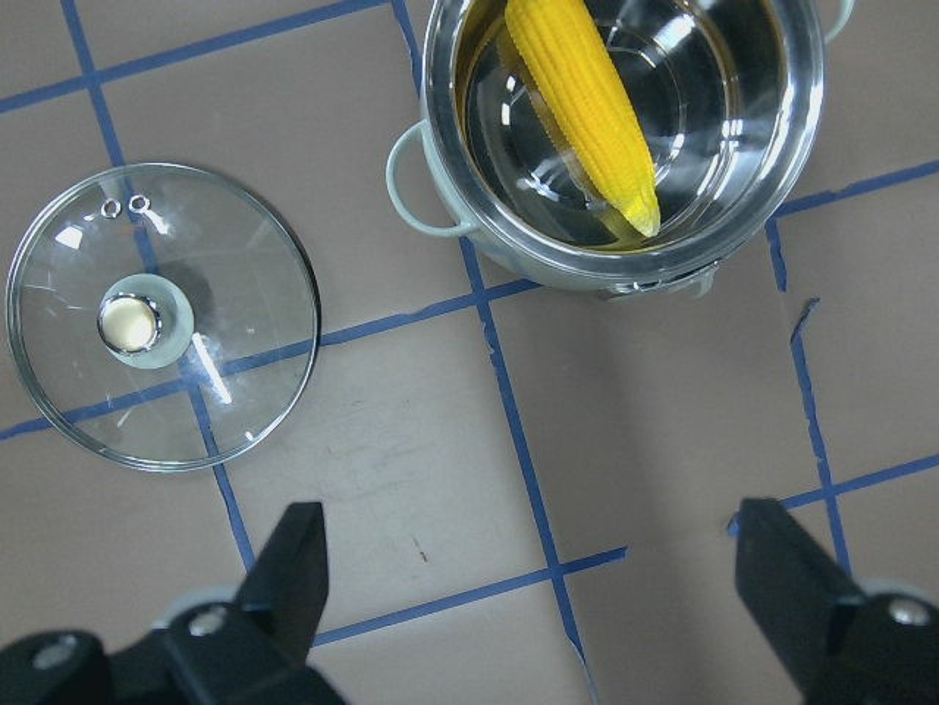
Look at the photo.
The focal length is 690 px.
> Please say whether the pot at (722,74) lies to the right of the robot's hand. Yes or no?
Yes
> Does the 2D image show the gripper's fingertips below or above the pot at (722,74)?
Below
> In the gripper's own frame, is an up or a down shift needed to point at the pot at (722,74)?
Up
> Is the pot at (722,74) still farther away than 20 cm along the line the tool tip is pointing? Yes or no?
Yes
